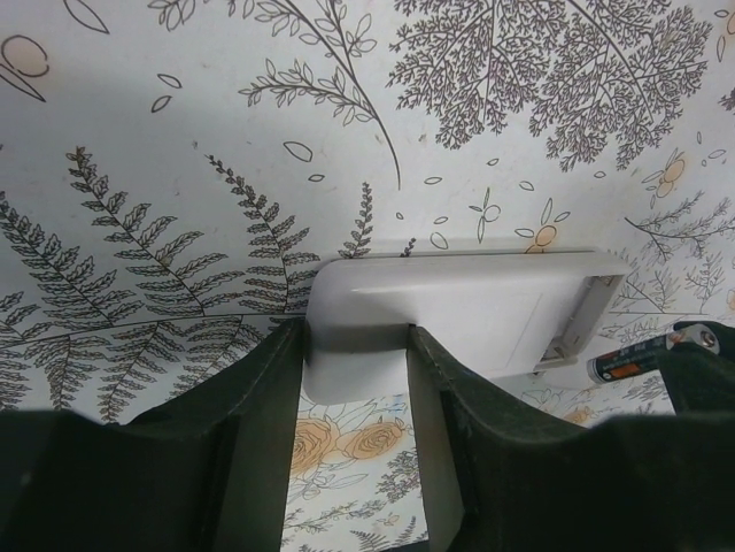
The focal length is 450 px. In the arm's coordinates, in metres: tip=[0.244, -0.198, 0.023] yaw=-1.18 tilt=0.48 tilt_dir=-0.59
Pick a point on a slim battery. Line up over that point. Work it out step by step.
Slim battery: at (632, 361)
Where the gripper would land: (354, 334)
Offset right in the picture ≈ 0.082 m
Offset up in the picture ≈ -0.006 m
Picture right, in the arm's axes = (cos(yaw), sin(yaw)) = (cos(-1.18), sin(-1.18)) = (0.381, -0.925)
Picture up, in the arm's axes = (-sin(yaw), cos(yaw)) = (0.925, 0.381)
Move = offset right * picture right + offset up * picture up = 0.082 * (0.381, -0.925) + (-0.006) * (0.925, 0.381) = (0.026, -0.078) m
New position = tip + move = (0.244, -0.198) + (0.026, -0.078) = (0.270, -0.276) m
Distance to move = sqrt(0.026^2 + (-0.078)^2) = 0.082 m
Lined up to begin with (within 0.02 m)? 0.082 >= 0.02, so no
